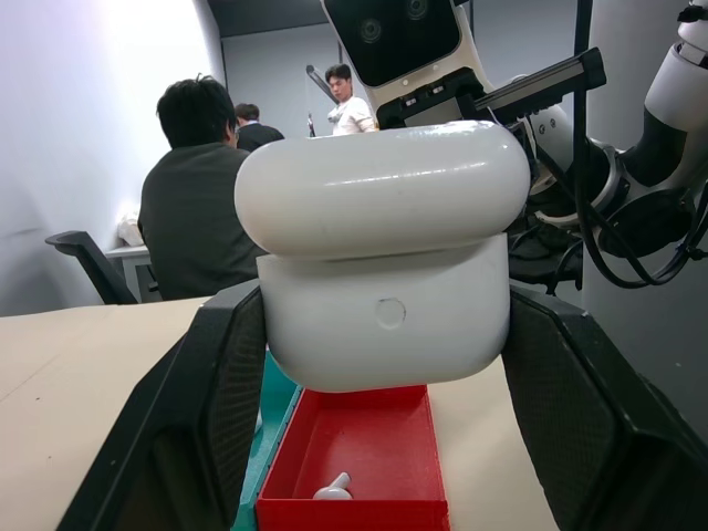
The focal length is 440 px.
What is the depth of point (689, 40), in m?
0.258
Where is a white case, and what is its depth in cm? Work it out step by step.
Position in the image: (383, 263)
Endpoints: (376, 133), (403, 385)
Span in the image = √((403 − 376)² + (385 − 133)²) = 253 px
Real span ≈ 5.1 cm
Distance = focal length × real span ÷ span in the image = 440 × 5.1 ÷ 253 = 8.9 cm
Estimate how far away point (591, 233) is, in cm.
25.7
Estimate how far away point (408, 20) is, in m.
0.151
